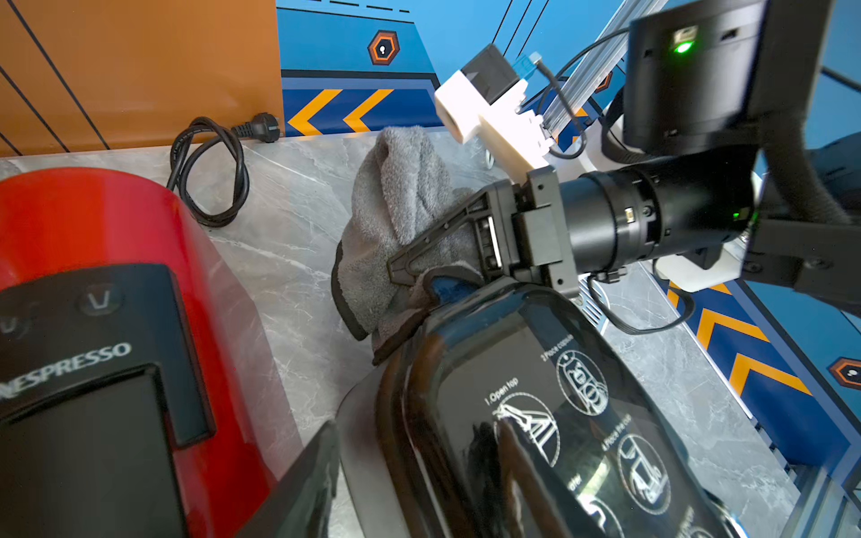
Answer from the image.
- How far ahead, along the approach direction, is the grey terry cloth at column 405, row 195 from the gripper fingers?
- ~4.7in
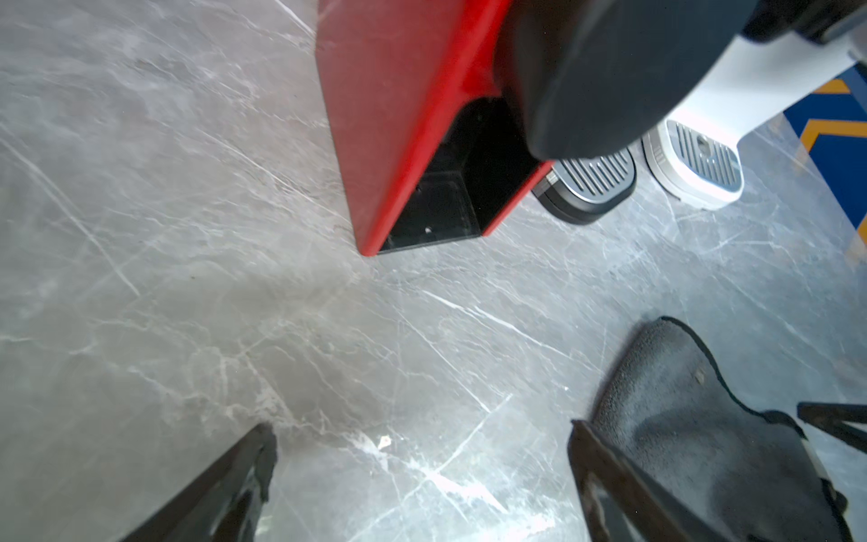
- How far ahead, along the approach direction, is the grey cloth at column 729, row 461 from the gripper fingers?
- ~2.7in
